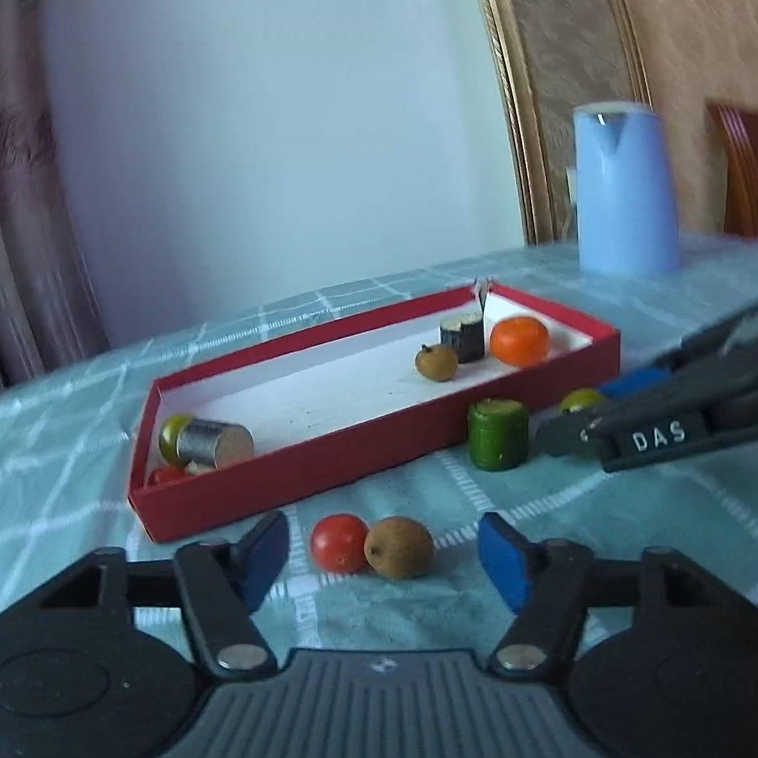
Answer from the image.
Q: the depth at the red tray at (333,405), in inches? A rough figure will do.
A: 13
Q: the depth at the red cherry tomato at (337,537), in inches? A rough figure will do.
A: 7
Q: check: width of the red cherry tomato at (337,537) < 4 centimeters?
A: Yes
